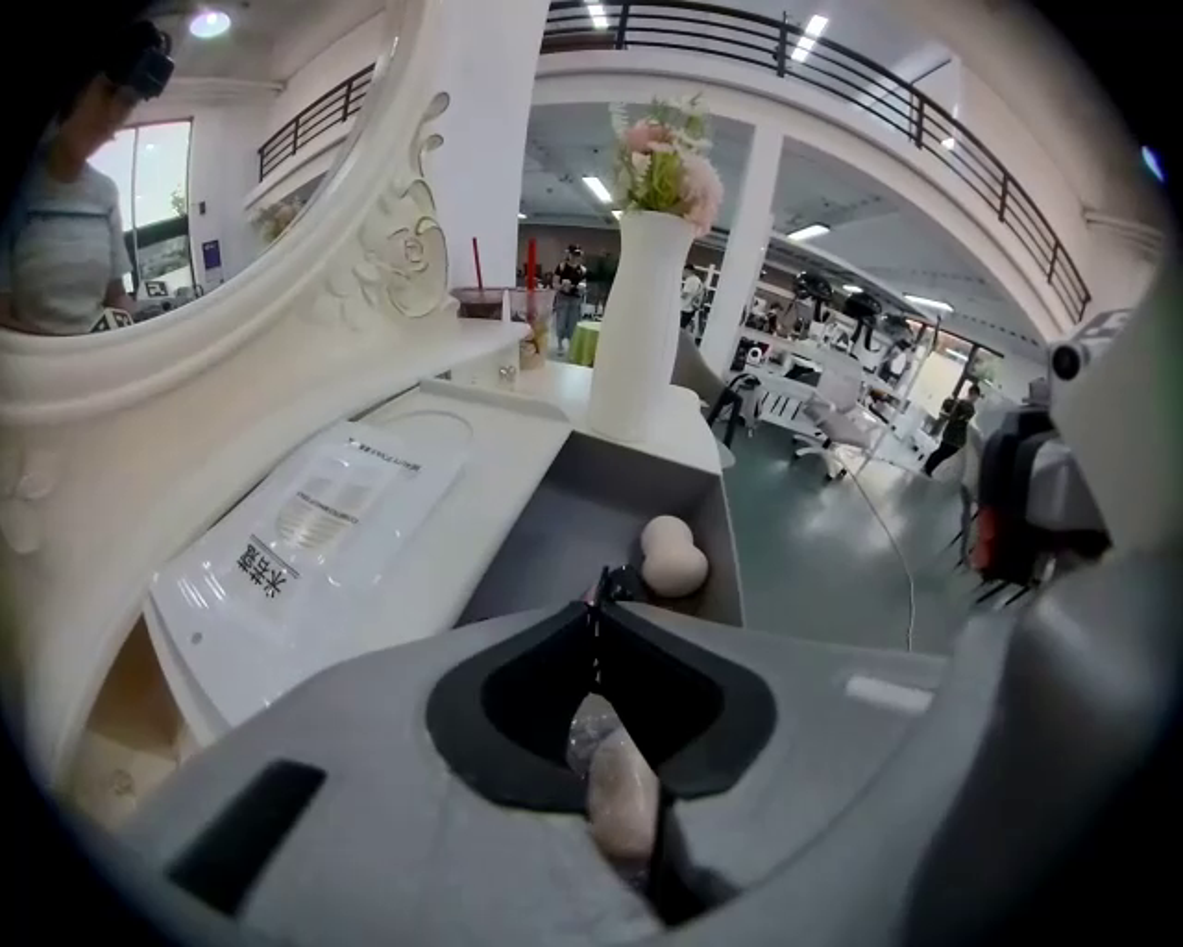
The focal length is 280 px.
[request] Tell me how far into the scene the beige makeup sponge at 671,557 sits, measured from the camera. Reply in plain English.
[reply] The beige makeup sponge at 671,557 has a depth from the camera of 0.160 m.
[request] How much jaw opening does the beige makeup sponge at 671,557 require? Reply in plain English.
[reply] The width across the beige makeup sponge at 671,557 works out to 0.039 m.
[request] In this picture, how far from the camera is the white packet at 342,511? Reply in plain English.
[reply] The z-distance from the camera to the white packet at 342,511 is 0.107 m.
